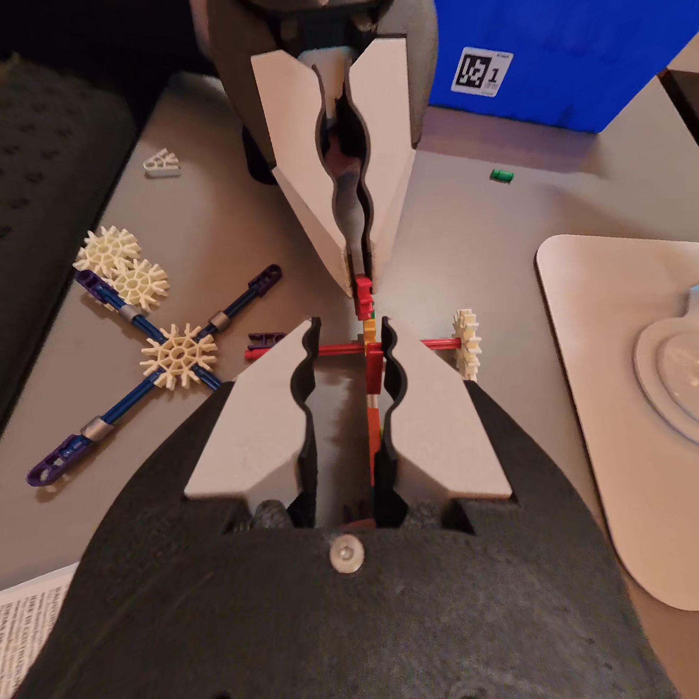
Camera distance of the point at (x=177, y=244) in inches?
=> ~8 inches.
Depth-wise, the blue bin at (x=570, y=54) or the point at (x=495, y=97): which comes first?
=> The blue bin at (x=570, y=54).
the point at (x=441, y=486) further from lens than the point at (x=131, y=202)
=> No.
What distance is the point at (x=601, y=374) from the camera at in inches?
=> ~7 inches.
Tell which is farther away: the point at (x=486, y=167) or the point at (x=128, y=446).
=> The point at (x=486, y=167).
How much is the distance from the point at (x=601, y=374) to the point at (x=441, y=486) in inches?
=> ~7 inches.
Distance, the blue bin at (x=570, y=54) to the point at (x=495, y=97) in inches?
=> ~2 inches.
